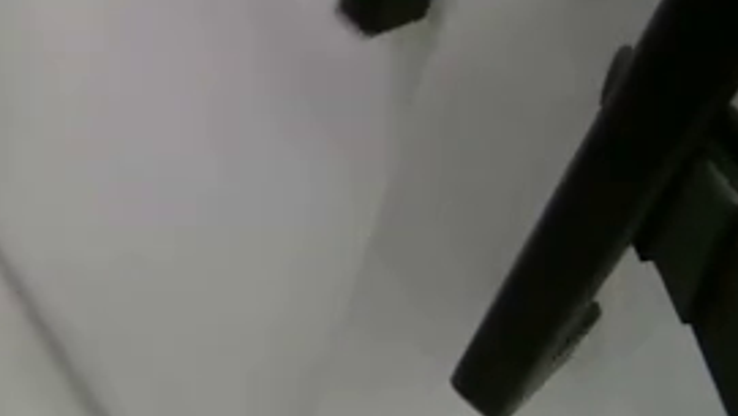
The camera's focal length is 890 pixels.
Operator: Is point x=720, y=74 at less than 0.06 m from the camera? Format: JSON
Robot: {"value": false}
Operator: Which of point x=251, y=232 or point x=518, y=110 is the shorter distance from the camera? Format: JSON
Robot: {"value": "point x=518, y=110"}
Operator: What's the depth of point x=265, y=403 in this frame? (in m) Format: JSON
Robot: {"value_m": 0.347}
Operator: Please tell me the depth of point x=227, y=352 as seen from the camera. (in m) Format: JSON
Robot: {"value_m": 0.358}
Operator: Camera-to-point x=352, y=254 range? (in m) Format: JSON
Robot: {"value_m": 0.256}
